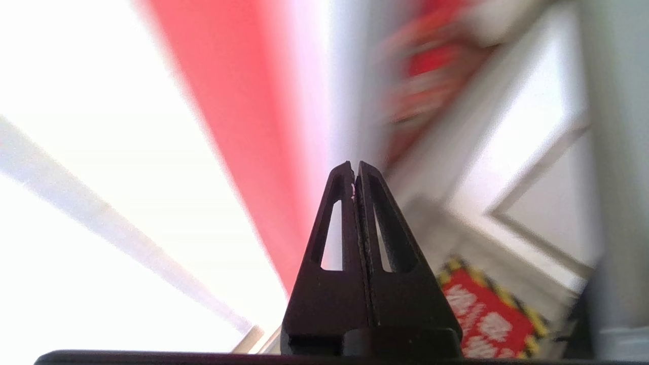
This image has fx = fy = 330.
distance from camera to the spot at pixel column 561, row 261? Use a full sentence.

The spot at pixel column 561, row 261 sits 134.6 centimeters from the camera.

